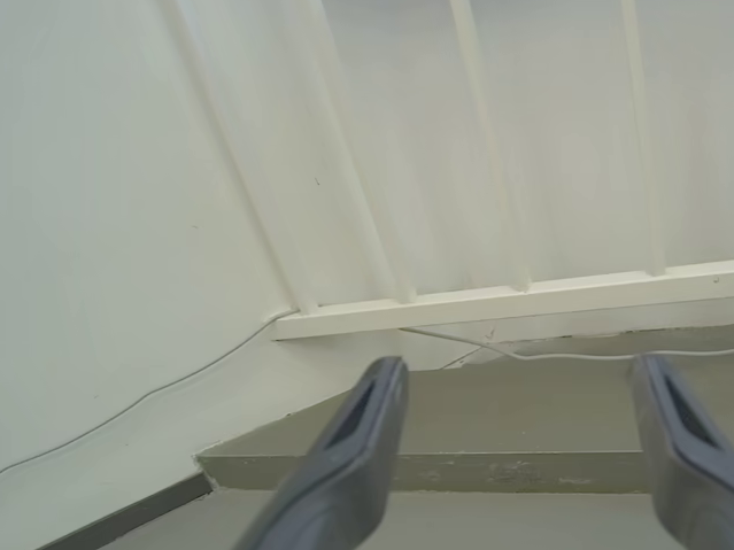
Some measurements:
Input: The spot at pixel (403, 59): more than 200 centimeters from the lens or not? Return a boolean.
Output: false
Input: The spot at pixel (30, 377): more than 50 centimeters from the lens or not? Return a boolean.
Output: true
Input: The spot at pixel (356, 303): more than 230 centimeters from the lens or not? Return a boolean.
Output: false
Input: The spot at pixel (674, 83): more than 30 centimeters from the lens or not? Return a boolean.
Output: true
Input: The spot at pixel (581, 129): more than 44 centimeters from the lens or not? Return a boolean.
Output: true
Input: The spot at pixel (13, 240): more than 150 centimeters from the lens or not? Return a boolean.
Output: false
